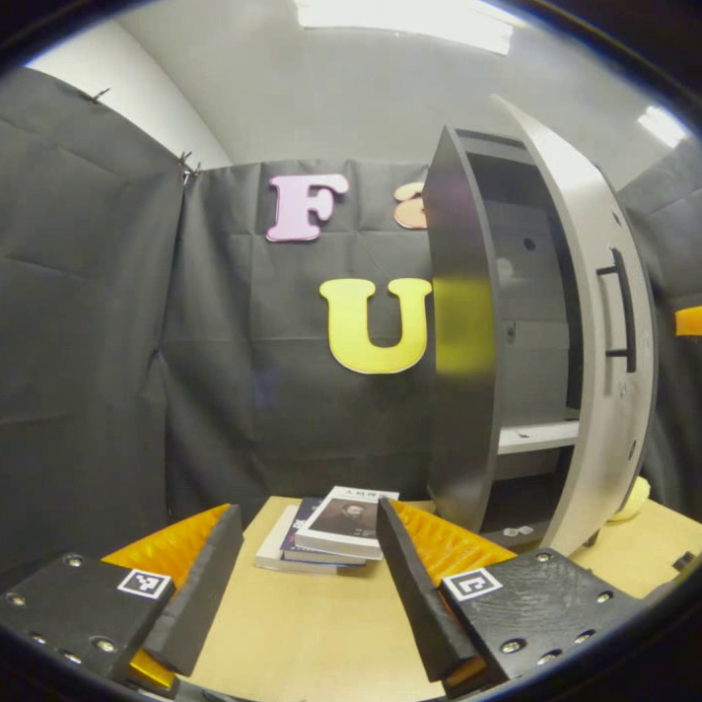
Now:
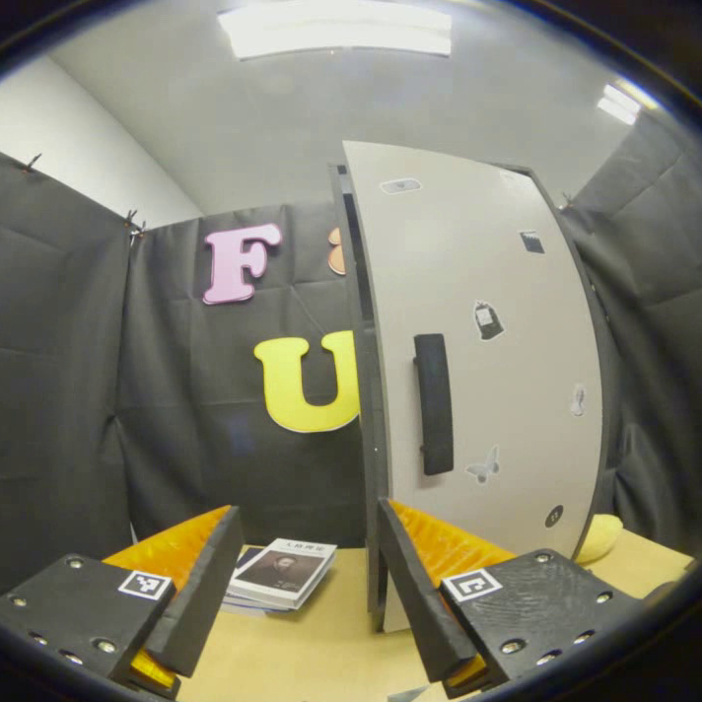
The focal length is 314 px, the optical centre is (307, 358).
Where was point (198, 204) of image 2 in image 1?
[232, 156]
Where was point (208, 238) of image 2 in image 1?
[273, 180]
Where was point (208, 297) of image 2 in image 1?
[272, 234]
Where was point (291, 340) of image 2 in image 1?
[358, 282]
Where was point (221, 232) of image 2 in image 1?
[286, 176]
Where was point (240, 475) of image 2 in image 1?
[294, 416]
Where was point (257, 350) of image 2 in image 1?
[323, 288]
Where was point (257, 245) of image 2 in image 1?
[324, 192]
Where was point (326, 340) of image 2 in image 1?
[393, 285]
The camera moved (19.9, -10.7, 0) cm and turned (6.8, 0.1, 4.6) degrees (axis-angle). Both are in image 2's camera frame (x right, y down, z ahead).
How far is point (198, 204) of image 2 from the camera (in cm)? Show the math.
Match in image 1: (232, 156)
Lens distortion: too large to triangulate
Depth ≈ 293.7 cm
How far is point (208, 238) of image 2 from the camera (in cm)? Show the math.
Match in image 1: (273, 180)
Lens distortion: too large to triangulate
Depth ≈ 113.8 cm
